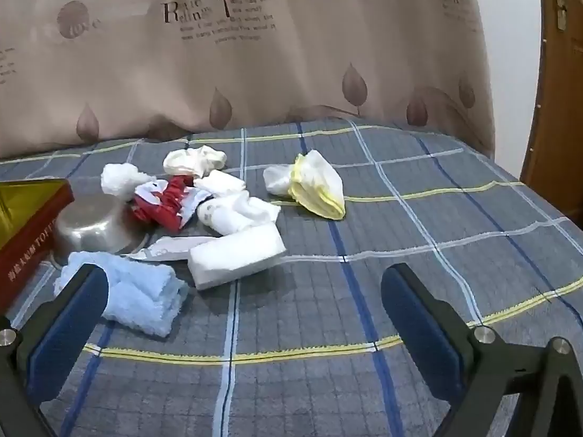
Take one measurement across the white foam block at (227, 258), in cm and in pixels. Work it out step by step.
Actual span ≈ 7.2 cm
Opposite edges: (190, 271), (282, 240)
Apparent span = √((282 - 190)² + (271 - 240)²) = 97 px
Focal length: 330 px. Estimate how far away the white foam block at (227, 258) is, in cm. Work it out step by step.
Distance = focal length × actual span / apparent span = 330 × 7.2 / 97 = 24.5 cm
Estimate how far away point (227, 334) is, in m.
0.224
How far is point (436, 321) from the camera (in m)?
0.068
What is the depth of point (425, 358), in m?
0.068
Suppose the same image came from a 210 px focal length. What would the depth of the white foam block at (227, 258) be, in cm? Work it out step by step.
Distance = focal length × actual span / apparent span = 210 × 7.2 / 97 = 15.6 cm
